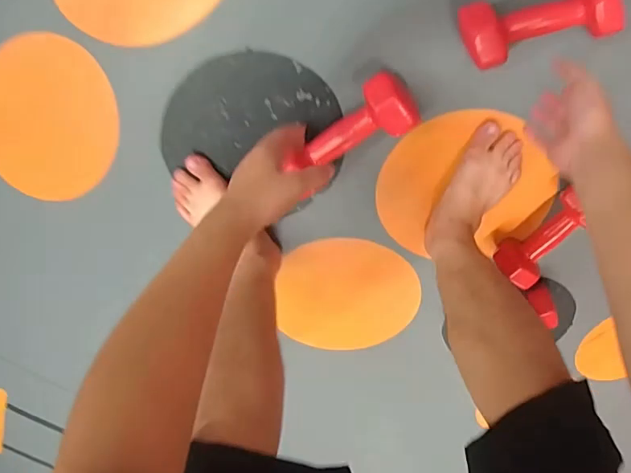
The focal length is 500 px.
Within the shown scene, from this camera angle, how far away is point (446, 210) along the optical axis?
729mm

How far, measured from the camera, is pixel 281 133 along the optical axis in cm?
50.7

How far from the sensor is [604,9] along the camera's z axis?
483 millimetres

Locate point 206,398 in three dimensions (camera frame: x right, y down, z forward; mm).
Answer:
(-129, 171, 523)

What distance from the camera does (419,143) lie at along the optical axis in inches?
28.13

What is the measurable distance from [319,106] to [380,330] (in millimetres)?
469

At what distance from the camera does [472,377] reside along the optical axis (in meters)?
0.530

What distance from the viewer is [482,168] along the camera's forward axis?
0.705m

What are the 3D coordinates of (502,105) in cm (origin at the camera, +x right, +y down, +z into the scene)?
(25.3, -19.5, 65.6)

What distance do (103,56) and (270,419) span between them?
1.886 ft

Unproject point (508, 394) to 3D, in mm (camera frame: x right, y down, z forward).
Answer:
(205, 170, 482)

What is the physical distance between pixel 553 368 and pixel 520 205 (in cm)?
40.6

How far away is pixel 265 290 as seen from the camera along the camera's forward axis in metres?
0.694

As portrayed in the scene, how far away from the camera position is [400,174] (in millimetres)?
751

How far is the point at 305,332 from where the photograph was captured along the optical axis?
973mm
